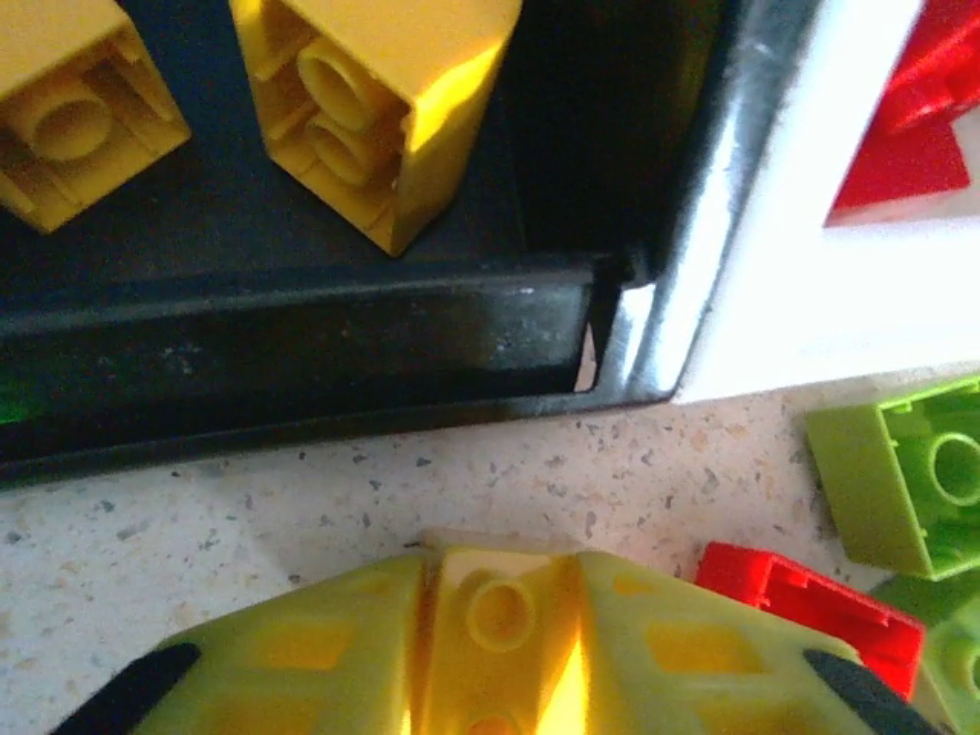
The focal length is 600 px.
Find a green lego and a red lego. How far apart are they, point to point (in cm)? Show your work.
Green lego: pixel (899, 458), depth ≈ 11.1 cm
Red lego: pixel (763, 581), depth ≈ 9.6 cm
Gap across the image ≈ 3.7 cm
Depth gap = 11.1 − 9.6 = 1.5 cm
Straight-line distance = √(gap across the image² + depth gap²) = √(3.7² + 1.5²) = 4.0 cm
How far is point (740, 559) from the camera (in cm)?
10.3
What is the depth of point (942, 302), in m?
0.094
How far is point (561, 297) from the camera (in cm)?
7.7
